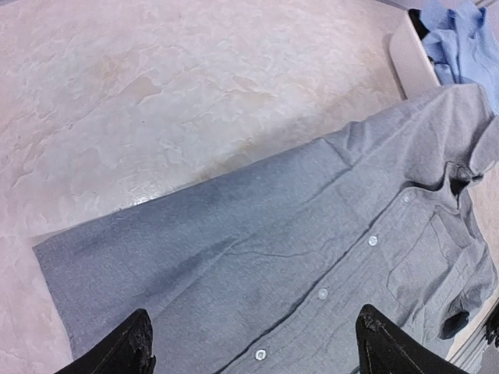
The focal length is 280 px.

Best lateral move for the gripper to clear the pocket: left.
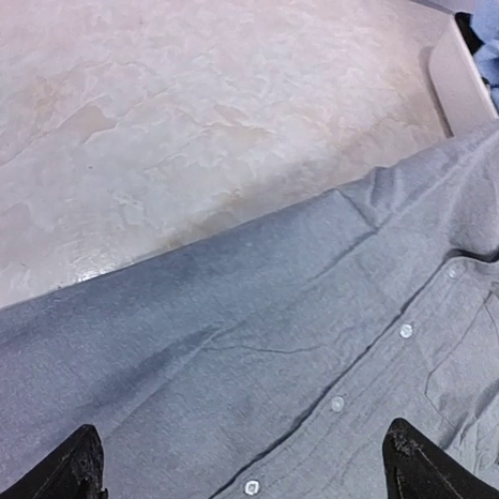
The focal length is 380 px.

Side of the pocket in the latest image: right.
